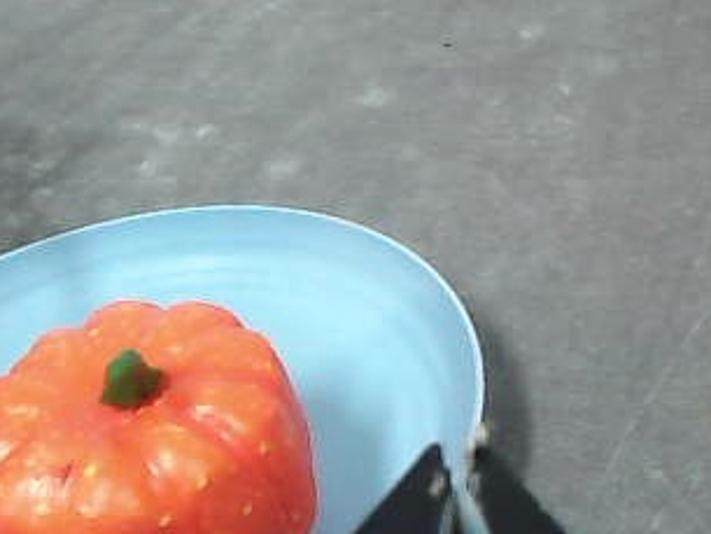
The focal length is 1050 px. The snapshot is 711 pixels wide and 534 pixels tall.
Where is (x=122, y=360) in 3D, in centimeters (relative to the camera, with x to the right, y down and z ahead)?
(-5.1, 2.1, 24.0)

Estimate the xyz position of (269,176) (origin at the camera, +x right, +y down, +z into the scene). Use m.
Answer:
(-0.035, -0.037, 0.429)

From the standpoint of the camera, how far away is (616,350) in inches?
12.12

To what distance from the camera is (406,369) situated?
309 millimetres

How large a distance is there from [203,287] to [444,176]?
4.14 inches

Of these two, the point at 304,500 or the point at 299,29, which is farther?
the point at 299,29

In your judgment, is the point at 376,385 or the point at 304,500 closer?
the point at 304,500

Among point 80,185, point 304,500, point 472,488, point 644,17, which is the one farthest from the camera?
point 644,17

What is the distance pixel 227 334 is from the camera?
10.04 inches

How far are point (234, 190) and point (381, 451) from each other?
168mm

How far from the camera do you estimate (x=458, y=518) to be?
0.107m

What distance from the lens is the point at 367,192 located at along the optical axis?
1.331ft

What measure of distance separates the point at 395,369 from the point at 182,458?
0.318ft

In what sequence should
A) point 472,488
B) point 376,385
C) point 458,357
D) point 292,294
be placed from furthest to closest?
point 292,294 → point 376,385 → point 458,357 → point 472,488

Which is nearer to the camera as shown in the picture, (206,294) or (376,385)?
(376,385)

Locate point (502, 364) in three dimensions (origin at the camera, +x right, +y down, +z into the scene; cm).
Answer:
(4.4, 2.9, 31.2)

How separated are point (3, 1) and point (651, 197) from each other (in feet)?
1.460

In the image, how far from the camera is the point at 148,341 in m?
0.256

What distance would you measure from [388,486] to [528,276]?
0.326 feet

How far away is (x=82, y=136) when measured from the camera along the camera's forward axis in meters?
0.485

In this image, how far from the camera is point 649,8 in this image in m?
0.498

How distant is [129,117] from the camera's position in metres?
0.493

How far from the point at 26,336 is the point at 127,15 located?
0.977 ft
